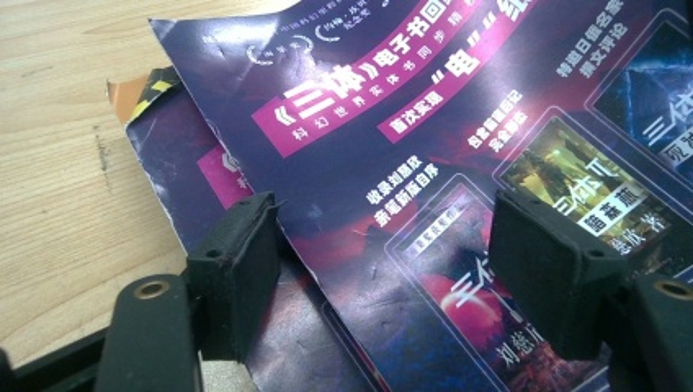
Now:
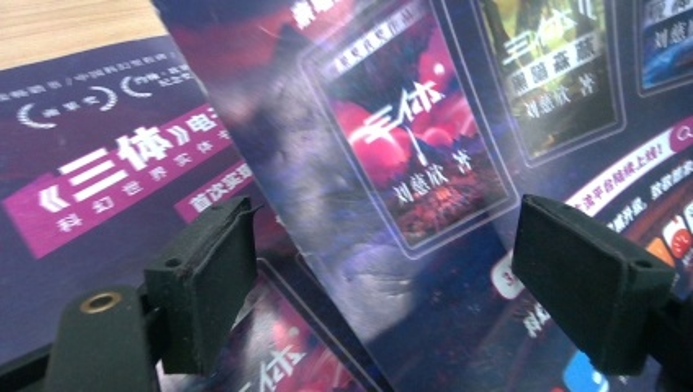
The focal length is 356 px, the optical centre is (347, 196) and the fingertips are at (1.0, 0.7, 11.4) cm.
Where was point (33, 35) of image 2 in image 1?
out of view
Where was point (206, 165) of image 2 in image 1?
[397, 95]
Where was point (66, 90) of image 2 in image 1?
[275, 38]
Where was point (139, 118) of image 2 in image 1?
[334, 58]
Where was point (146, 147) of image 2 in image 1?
[344, 81]
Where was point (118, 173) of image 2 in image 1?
[327, 100]
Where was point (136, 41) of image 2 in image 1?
out of view
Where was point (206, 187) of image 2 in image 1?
[401, 112]
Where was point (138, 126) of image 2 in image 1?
[334, 64]
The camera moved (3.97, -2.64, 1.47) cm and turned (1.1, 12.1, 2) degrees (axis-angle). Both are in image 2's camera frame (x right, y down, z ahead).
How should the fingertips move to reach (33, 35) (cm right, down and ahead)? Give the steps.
Match in image 1: out of view, so can't triangulate
Depth by eye ≈ 18.7 cm
Right of the camera ≈ -16.6 cm
Down from the camera ≈ -8.6 cm
Offset = (right, down, depth) - fingertips = (-16.6, -8.6, 18.7) - (1.0, 0.7, 11.4) = (-17.6, -9.3, 7.3) cm
Would closing now pinch that exact spot? no
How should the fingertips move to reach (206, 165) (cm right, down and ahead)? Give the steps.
Match in image 1: (397, 95)
Lens distortion: small
With the camera's turn undone = (397, 95) rotated by (-1.1, -12.1, -2) degrees = (318, 103)
Disparity in x = 318 - 206 = 112 px
Pixels from centre = 318 - 347 = -29 px
Depth = (focal length × move right - pixels from centre × move ahead) / disparity = (356 × 3.97 - (-29) × 1.47) / 112 = (1413.32 - (-42.63)) / 112 = 1455.95 / 112 = 13.0 cm
Right of the camera = (x - centre x) × depth / focal length = (206 - 347) × 13.0 / 356 = -5.1 cm
Down from the camera = (y - centre y) × depth / focal length = (165 - 196) × 13.0 / 356 = -1.1 cm
Offset = (right, down, depth) - fingertips = (-5.1, -1.1, 13.0) - (1.0, 0.7, 11.4) = (-6.1, -1.8, 1.6) cm
Would closing now pinch that exact spot? no
